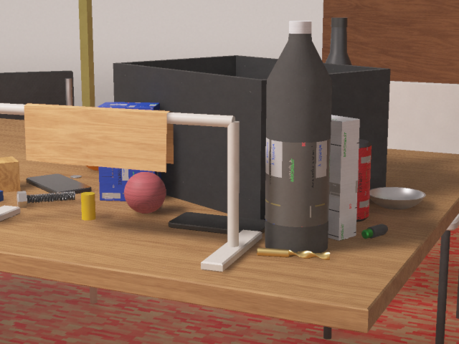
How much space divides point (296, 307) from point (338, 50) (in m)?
0.71

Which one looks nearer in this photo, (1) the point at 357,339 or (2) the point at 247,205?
(2) the point at 247,205

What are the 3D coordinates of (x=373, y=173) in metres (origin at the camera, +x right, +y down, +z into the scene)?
(0.248, 0.002, 1.477)

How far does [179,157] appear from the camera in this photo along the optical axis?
1.45 metres

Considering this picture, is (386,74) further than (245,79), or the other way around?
(386,74)

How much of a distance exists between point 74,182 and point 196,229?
0.37 m

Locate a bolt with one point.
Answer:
[42, 198]

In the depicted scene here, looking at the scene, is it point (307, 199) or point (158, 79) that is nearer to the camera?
point (307, 199)

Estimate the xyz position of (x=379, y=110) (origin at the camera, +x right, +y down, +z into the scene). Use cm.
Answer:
(25.5, -10.5, 146.0)

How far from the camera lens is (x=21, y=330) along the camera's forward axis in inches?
118.21

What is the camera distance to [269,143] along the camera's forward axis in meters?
1.15

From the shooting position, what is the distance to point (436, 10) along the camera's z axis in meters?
4.99

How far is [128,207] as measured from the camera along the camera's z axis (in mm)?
1412

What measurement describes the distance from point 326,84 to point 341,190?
170 millimetres

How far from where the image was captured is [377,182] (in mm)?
1488

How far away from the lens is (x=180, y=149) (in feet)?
4.75

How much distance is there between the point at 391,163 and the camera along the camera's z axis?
1770mm

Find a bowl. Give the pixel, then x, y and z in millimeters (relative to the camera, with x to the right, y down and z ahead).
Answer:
(396, 194), at (283, 38, 1455)

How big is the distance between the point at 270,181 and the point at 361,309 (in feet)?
0.84
